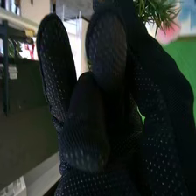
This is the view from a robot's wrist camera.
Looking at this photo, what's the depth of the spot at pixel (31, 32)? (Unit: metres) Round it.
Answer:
Estimated at 0.48 metres.
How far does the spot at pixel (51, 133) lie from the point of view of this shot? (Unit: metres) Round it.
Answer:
Looks like 0.68 metres.
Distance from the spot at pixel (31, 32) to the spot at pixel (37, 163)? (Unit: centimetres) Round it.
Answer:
About 45 centimetres, straight-line.
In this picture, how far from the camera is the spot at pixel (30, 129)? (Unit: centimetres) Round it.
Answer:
Close to 57 centimetres.
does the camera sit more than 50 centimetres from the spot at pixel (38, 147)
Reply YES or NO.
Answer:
YES
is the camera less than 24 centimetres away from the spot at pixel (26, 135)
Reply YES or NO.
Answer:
NO
